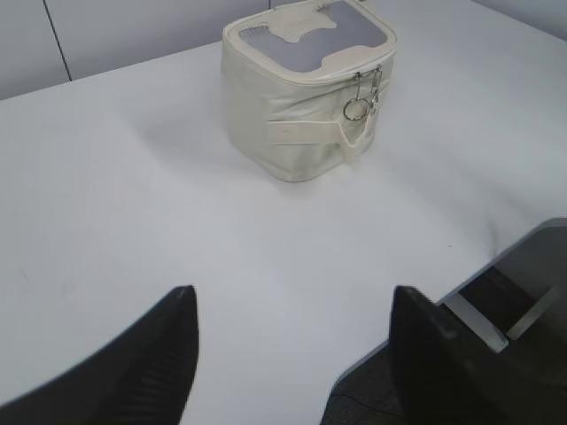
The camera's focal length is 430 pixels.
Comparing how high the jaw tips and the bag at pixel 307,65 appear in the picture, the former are lower.
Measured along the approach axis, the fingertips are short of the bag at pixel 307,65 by 0.353 meters.
